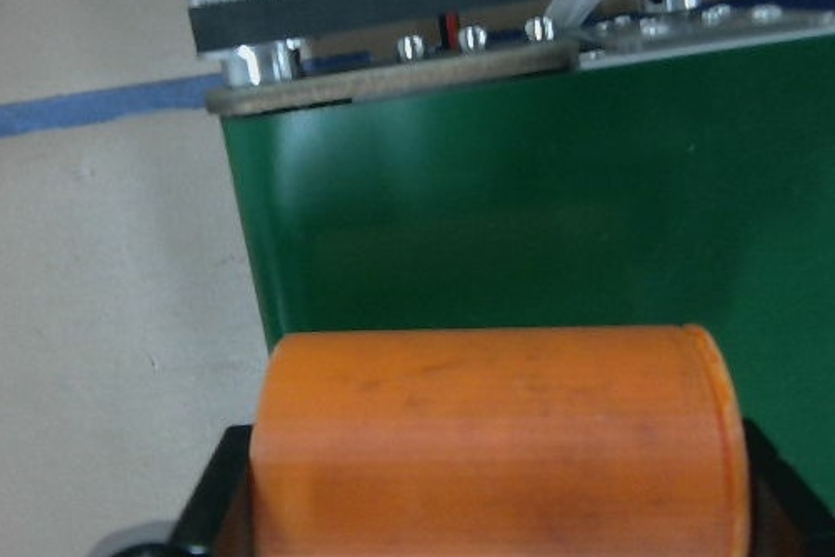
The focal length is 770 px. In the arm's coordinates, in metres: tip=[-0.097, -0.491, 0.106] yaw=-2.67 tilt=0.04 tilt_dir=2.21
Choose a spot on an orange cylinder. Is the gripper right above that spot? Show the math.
Orange cylinder: pixel (564, 446)
Going straight down, the gripper lands at: (482, 443)
Offset right in the picture ≈ 0.012 m
Offset up in the picture ≈ 0.014 m
Picture right, in the arm's axes = (cos(yaw), sin(yaw)) = (cos(-2.67), sin(-2.67)) = (-0.891, -0.454)
Picture up, in the arm's axes = (-sin(yaw), cos(yaw)) = (0.454, -0.891)
Move = offset right × picture right + offset up × picture up = 0.012 × (-0.891, -0.454) + 0.014 × (0.454, -0.891) = (-0.004, -0.018) m
New position = tip + move = (-0.097, -0.491) + (-0.004, -0.018) = (-0.101, -0.509) m
Distance to move = √((-0.004)² + (-0.018)²) = 0.018 m
Lined up (within 0.02 m)? 0.018 < 0.02, so yes
